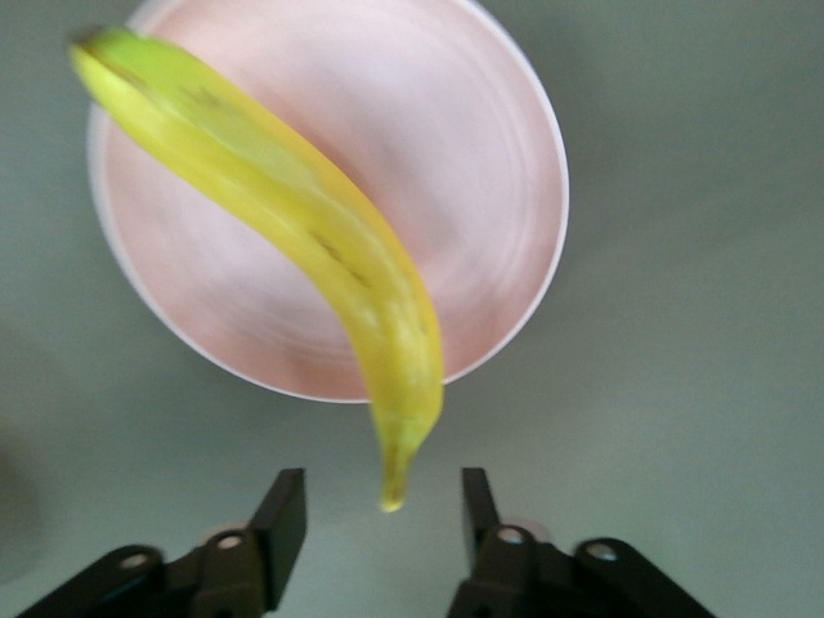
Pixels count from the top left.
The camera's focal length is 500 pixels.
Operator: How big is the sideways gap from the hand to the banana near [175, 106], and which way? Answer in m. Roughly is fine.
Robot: 0.07 m left
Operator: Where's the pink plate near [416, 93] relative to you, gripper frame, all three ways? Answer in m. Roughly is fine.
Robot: 0.01 m right, then 0.14 m up, then 0.06 m forward
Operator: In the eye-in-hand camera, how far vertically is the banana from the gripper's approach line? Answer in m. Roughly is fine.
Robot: 0.13 m up
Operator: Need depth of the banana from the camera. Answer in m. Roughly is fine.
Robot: 0.16 m
